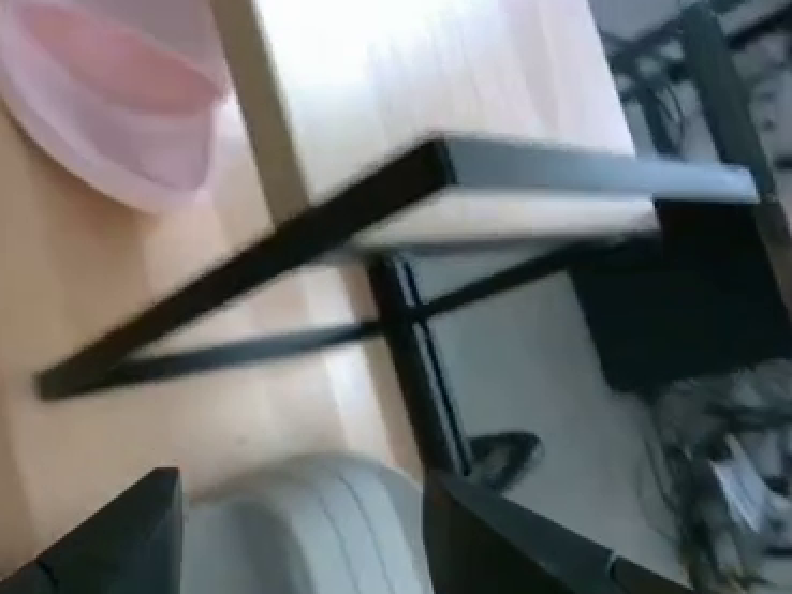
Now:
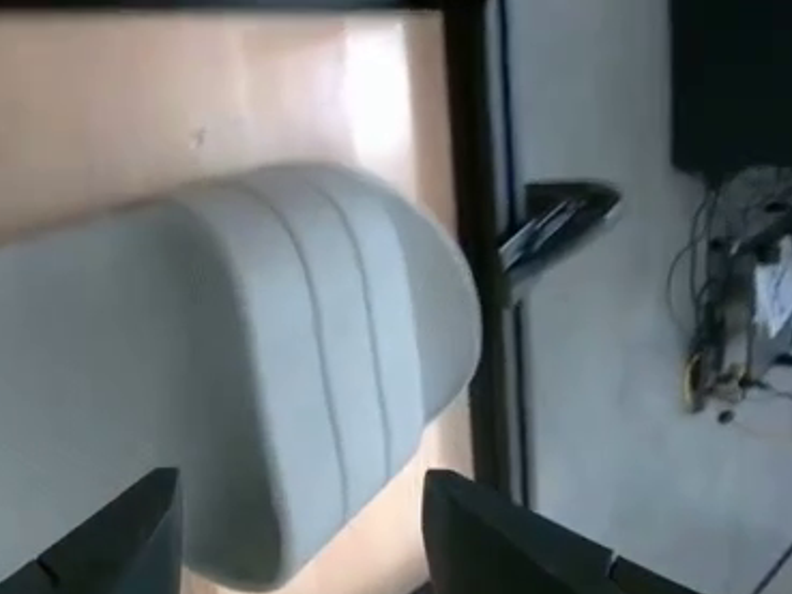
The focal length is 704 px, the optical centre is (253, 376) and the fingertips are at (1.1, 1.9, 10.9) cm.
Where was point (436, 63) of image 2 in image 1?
[388, 370]
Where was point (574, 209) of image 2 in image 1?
[508, 452]
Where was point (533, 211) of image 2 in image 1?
[477, 458]
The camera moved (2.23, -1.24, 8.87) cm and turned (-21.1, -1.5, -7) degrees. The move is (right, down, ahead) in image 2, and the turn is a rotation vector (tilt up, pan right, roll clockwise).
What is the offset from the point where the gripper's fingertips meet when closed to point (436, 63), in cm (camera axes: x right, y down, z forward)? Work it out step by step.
Same point in image 1: (388, 370)
Lens distortion: small
Without the rotation = (388, 370) rotated by (21.1, 1.5, 7) degrees = (434, 117)
Disparity in y = 117 - 63 = 54 px
Pixels from centre = 117 - 376 = -259 px
Depth = (focal length × move down - pixels from centre × move ahead) / disparity = (704 × (-1.24) - (-259) × 8.87) / 54 = (-872.96 - (-2297.33)) / 54 = 1424.37 / 54 = 26.4 cm
Right of the camera ≈ 7.0 cm
Down from the camera ≈ -11.9 cm
From the fingertips = (right, down, depth) - fingertips = (7.0, -11.9, 26.4) - (1.1, 1.9, 10.9) = (5.9, -13.8, 15.5) cm
Between the fingers? no
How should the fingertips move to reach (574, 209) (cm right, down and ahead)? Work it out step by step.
Same point in image 1: (508, 452)
Lens distortion: small
Without the rotation = (508, 452) rotated by (21.1, 1.5, 7) degrees = (539, 222)
Disparity in x = 539 - 574 = -35 px
Pixels from centre = 539 - 253 = 286 px
Depth = (focal length × move right - pixels from centre × move ahead) / disparity = (704 × 2.23 - 286 × 8.87) / (-35) = (1569.92 - 2536.82) / (-35) = -966.9 / (-35) = 27.6 cm
Right of the camera = (x - centre x) × depth / focal length = (574 - 253) × 27.6 / 704 = 12.6 cm
Down from the camera = (y - centre y) × depth / focal length = (209 - 376) × 27.6 / 704 = -6.5 cm
From the fingertips = (right, down, depth) - fingertips = (12.6, -6.5, 27.6) - (1.1, 1.9, 10.9) = (11.5, -8.4, 16.7) cm
Between the fingers? no
